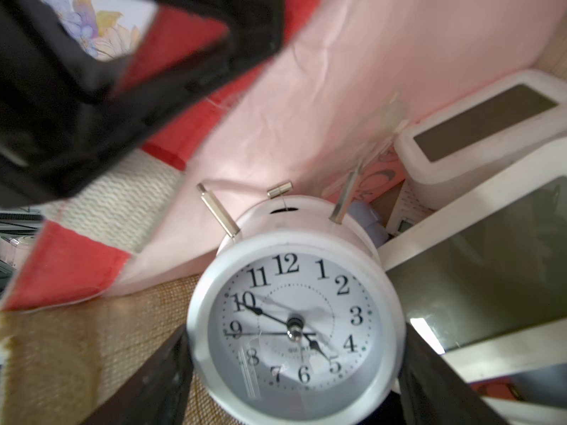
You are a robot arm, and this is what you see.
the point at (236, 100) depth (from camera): 8 centimeters
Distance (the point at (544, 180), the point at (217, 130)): 13 centimeters
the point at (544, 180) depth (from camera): 9 centimeters
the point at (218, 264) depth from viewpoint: 9 centimeters
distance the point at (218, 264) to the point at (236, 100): 5 centimeters
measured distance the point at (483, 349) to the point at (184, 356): 12 centimeters
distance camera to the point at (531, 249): 9 centimeters
